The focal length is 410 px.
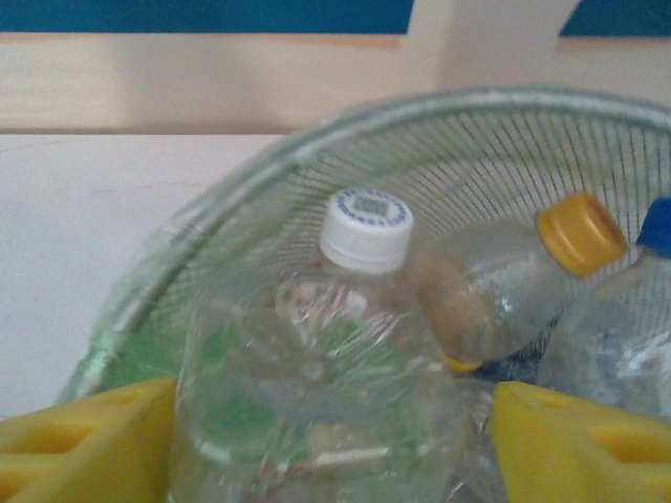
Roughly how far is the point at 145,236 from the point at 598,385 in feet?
1.282

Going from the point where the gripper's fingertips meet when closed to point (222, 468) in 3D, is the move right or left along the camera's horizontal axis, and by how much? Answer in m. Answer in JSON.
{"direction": "left", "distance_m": 0.022}

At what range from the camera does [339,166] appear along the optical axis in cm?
12.9

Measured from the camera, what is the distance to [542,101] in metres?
0.131

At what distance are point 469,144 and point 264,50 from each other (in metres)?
0.267

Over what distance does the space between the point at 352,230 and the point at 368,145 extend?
0.090ft

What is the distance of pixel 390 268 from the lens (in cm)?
13.9

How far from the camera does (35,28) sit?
1.082 ft

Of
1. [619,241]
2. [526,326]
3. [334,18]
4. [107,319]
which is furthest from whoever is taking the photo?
[334,18]

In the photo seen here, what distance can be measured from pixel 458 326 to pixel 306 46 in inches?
10.90

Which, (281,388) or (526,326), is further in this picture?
(526,326)

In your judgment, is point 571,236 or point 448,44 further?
point 448,44

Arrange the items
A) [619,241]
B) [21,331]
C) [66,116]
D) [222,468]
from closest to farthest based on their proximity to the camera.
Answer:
[222,468]
[619,241]
[21,331]
[66,116]

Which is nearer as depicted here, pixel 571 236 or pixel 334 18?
pixel 571 236

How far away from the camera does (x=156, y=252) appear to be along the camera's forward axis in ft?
0.356

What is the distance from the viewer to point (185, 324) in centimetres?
12.1

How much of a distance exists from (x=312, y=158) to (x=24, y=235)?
1.374 feet

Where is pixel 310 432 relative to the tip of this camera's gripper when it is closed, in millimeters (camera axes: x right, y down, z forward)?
(-6, 3, -10)

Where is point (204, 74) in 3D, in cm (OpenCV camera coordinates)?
(-11.8, -16.3, 37.7)

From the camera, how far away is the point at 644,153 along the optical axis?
138 mm

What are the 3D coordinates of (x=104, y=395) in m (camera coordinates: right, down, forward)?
(-0.045, 0.028, 0.080)

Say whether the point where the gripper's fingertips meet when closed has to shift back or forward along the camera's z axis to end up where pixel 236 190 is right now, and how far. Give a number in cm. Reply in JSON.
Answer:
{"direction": "forward", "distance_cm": 2.0}

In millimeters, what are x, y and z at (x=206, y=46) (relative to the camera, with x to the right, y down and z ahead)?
(-108, -174, 347)

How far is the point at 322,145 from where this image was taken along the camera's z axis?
0.399ft

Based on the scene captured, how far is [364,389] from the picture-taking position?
0.095m

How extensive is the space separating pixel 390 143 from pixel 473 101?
29mm

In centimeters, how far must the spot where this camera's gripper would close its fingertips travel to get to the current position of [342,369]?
0.7
